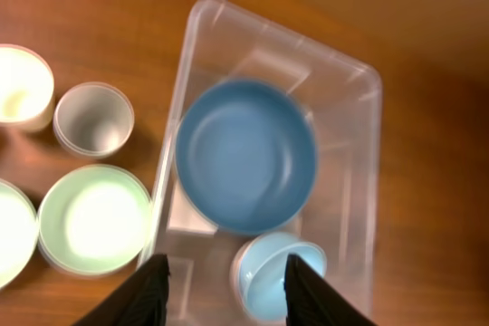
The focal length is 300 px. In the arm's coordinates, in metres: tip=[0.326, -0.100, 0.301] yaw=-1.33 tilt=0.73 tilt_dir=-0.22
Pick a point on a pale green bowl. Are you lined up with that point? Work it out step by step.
Pale green bowl: pixel (96, 205)
Spot straight below the gripper: (137, 230)
Gap right in the picture: about -0.052 m
Gap up in the picture: about 0.031 m
Picture right, in the arm's axes = (cos(yaw), sin(yaw)) = (cos(-1.33), sin(-1.33)) = (0.238, -0.971)
Picture up, in the arm's axes = (-sin(yaw), cos(yaw)) = (0.971, 0.238)
Move = gap right * picture right + gap up * picture up = -0.052 * (0.238, -0.971) + 0.031 * (0.971, 0.238) = (0.018, 0.058) m
Goal = tip + move = (0.326, -0.100) + (0.018, 0.058) = (0.344, -0.042) m
Distance to move = sqrt(0.018^2 + 0.058^2) = 0.061 m
Lined up (within 0.02 m)? 0.061 >= 0.02, so no
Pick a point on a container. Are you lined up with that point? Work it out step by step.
Container: pixel (239, 46)
Spot straight below the gripper: (137, 230)
Gap right in the picture: about 0.102 m
Gap up in the picture: about 0.234 m
Picture right, in the arm's axes = (cos(yaw), sin(yaw)) = (cos(-1.33), sin(-1.33)) = (0.238, -0.971)
Picture up, in the arm's axes = (-sin(yaw), cos(yaw)) = (0.971, 0.238)
Move = gap right * picture right + gap up * picture up = 0.102 * (0.238, -0.971) + 0.234 * (0.971, 0.238) = (0.251, -0.043) m
Goal = tip + move = (0.326, -0.100) + (0.251, -0.043) = (0.577, -0.143) m
Distance to move = sqrt(0.251^2 + (-0.043)^2) = 0.255 m
Lined up (within 0.02 m)? 0.255 >= 0.02, so no
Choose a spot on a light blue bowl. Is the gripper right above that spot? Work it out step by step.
Light blue bowl: pixel (259, 266)
Spot straight below the gripper: (137, 230)
Gap right in the picture: about 0.155 m
Gap up in the picture: about -0.046 m
Picture right, in the arm's axes = (cos(yaw), sin(yaw)) = (cos(-1.33), sin(-1.33)) = (0.238, -0.971)
Picture up, in the arm's axes = (-sin(yaw), cos(yaw)) = (0.971, 0.238)
Move = gap right * picture right + gap up * picture up = 0.155 * (0.238, -0.971) + (-0.046) * (0.971, 0.238) = (-0.008, -0.161) m
Goal = tip + move = (0.326, -0.100) + (-0.008, -0.161) = (0.318, -0.261) m
Distance to move = sqrt((-0.008)^2 + (-0.161)^2) = 0.161 m
Lined up (within 0.02 m)? 0.161 >= 0.02, so no
